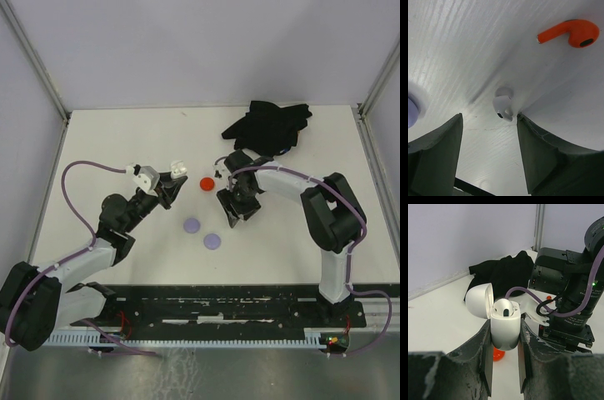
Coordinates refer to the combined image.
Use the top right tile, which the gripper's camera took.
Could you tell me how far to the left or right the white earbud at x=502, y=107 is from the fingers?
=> right: 0.011 m
